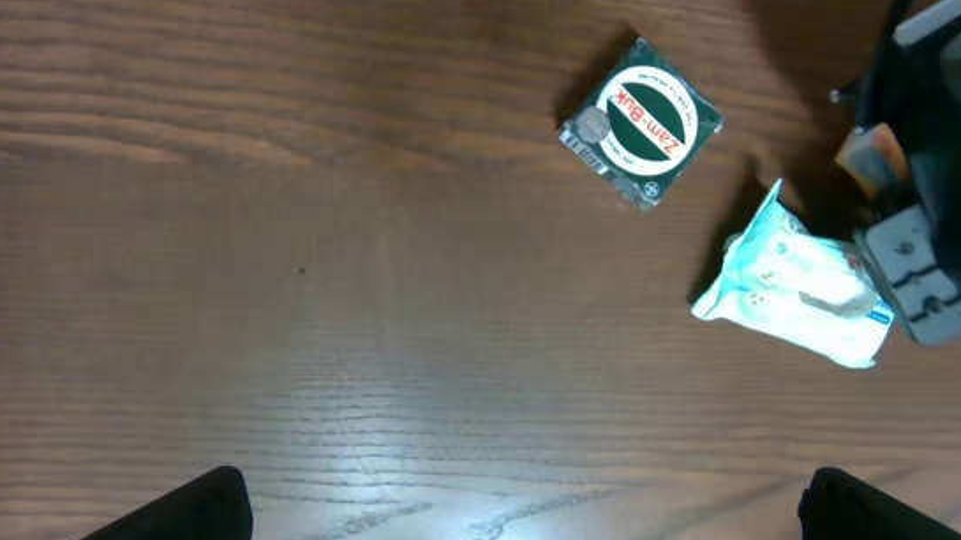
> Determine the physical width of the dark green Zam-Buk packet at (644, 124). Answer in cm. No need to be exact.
6
